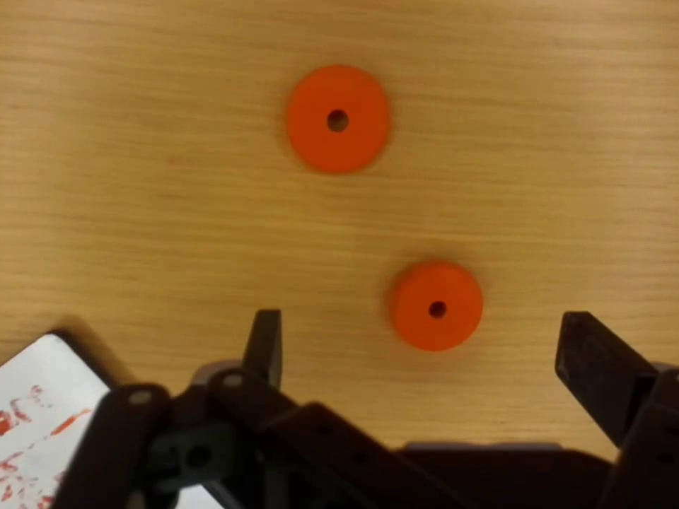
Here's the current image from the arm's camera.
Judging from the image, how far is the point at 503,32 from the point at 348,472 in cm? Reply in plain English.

Measured point to point, the point at 503,32 and the point at 348,472 are 17 cm apart.

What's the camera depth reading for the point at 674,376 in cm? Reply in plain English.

Relative to the camera, the point at 674,376 sits at a depth of 12 cm.

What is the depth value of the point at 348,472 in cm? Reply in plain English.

From the viewpoint of this photo, the point at 348,472 is 8 cm away.

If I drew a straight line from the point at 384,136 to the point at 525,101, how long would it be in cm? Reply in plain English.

The point at 384,136 and the point at 525,101 sit about 6 cm from each other.

